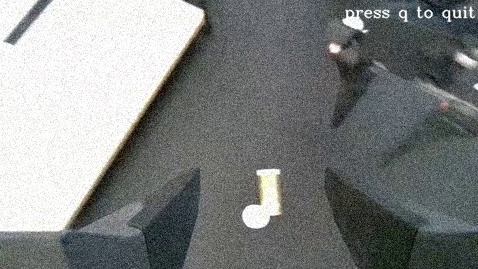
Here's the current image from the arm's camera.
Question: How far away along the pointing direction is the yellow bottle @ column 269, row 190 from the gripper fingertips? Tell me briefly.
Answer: 21.2 centimeters.

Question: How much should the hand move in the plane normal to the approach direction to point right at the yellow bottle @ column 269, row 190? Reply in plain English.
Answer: Needs 3.0 centimeters right and 14.0 centimeters down to point at the yellow bottle @ column 269, row 190.

